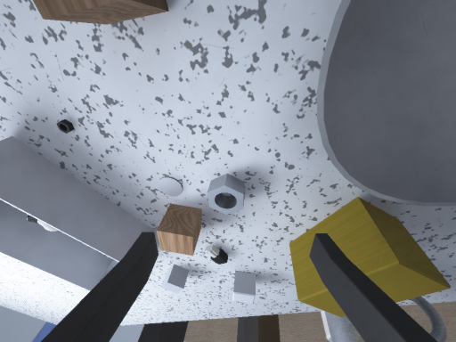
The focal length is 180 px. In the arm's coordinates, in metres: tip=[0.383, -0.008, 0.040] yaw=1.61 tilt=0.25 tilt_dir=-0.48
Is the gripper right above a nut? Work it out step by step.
Nut: at (223, 199)
Spot straight below the gripper: (239, 199)
Offset right in the image ≈ -0.015 m
Offset up in the image ≈ -0.012 m
Image right, in the arm's axes = (cos(yaw), sin(yaw)) = (cos(1.61), sin(1.61)) = (-0.039, 0.999)
Image up, in the arm's axes = (-sin(yaw), cos(yaw)) = (-0.999, -0.039)
Move = offset right * image right + offset up * image up = -0.015 * (-0.039, 0.999) + (-0.012) * (-0.999, -0.039) = (0.013, -0.015) m
Target = tip + move = (0.383, -0.008) + (0.013, -0.015) = (0.396, -0.023) m
Length of the move = sqrt(0.013^2 + (-0.015)^2) = 0.01985 m
Lined up (within 0.02 m)? 0.01985 < 0.02, so yes
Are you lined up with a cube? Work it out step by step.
Cube: at (180, 229)
Spot straight below the gripper: (239, 199)
Offset right in the image ≈ -0.054 m
Offset up in the image ≈ -0.035 m
Image right, in the arm's axes = (cos(yaw), sin(yaw)) = (cos(1.61), sin(1.61)) = (-0.039, 0.999)
Image up, in the arm's axes = (-sin(yaw), cos(yaw)) = (-0.999, -0.039)
Move = offset right * image right + offset up * image up = -0.054 * (-0.039, 0.999) + (-0.035) * (-0.999, -0.039) = (0.037, -0.053) m
Target = tip + move = (0.383, -0.008) + (0.037, -0.053) = (0.420, -0.061) m
Length of the move = sqrt(0.037^2 + (-0.053)^2) = 0.065 m
Lined up (within 0.02 m)? 0.065 >= 0.02, so no
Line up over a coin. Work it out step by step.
Coin: at (170, 186)
Spot straight below the gripper: (239, 199)
Offset right in the image ≈ -0.069 m
Offset up in the image ≈ -0.006 m (measured in the arm's xy plane; from this camera angle, the point appears above the landing spot)
Image right, in the arm's axes = (cos(yaw), sin(yaw)) = (cos(1.61), sin(1.61)) = (-0.039, 0.999)
Image up, in the arm's axes = (-sin(yaw), cos(yaw)) = (-0.999, -0.039)
Move = offset right * image right + offset up * image up = -0.069 * (-0.039, 0.999) + (-0.006) * (-0.999, -0.039) = (0.009, -0.069) m
Target = tip + move = (0.383, -0.008) + (0.009, -0.069) = (0.392, -0.077) m
Length of the move = sqrt(0.009^2 + (-0.069)^2) = 0.070 m
Lined up before moving (within 0.02 m)? 0.070 >= 0.02, so no
